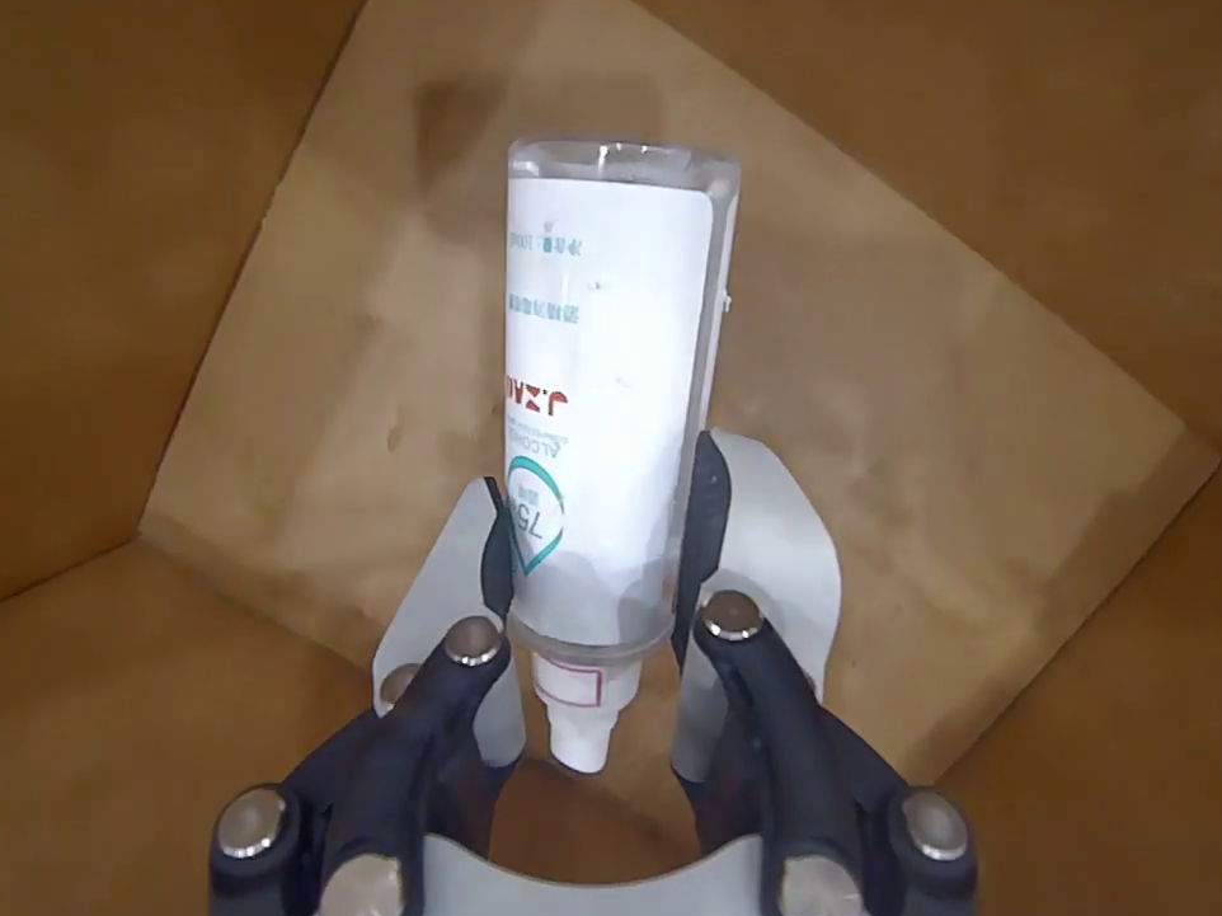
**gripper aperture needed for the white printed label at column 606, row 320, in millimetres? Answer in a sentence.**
The white printed label at column 606, row 320 is approximately 32 millimetres in width.

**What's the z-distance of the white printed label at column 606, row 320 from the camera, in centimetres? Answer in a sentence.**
The z-distance from the camera to the white printed label at column 606, row 320 is 9.3 centimetres.

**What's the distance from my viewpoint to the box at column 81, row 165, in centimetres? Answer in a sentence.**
From the lens, the box at column 81, row 165 is about 11.0 centimetres away.

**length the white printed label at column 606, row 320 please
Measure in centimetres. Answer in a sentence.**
The real-world length of the white printed label at column 606, row 320 comes to approximately 7.7 centimetres.

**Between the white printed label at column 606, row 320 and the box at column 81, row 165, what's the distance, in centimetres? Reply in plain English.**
Straight-line distance, the white printed label at column 606, row 320 to the box at column 81, row 165: 10.8 centimetres.

